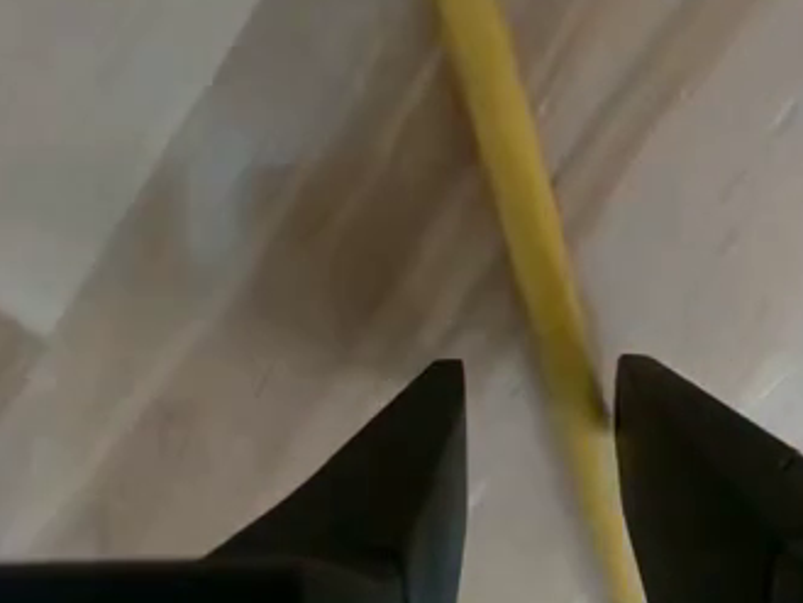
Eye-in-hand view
### how far should the hand go to the side and up or down to be in front of the yellow pencil at 496,130
[A] 0.6 centimetres left / 3.4 centimetres up
[B] 0.6 centimetres left / 3.4 centimetres down
A

### how far is the yellow pencil at 496,130 in front of gripper along the direction its pointing
0.9 centimetres.

